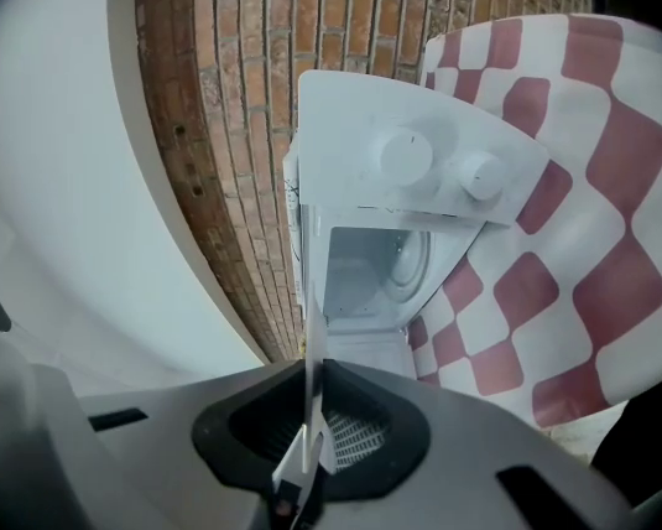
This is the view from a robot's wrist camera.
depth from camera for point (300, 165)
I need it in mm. Approximately 128mm.
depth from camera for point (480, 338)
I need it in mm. Approximately 224mm.
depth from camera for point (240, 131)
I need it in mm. Approximately 402mm.
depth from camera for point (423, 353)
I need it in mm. Approximately 366mm.
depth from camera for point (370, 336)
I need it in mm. Approximately 422mm.
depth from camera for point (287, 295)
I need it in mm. Approximately 959mm.
